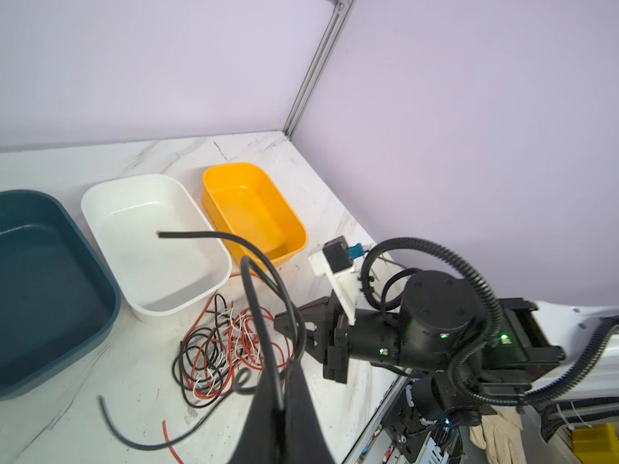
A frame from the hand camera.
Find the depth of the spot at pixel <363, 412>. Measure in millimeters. 469 millimeters
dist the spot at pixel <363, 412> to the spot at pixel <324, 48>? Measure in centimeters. 84.9 centimeters
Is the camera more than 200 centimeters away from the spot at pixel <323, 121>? no
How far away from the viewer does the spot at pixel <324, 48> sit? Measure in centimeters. 76.4 centimeters
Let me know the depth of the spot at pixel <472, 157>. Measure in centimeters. 63.8 centimeters
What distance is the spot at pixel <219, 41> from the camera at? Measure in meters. 0.557 meters
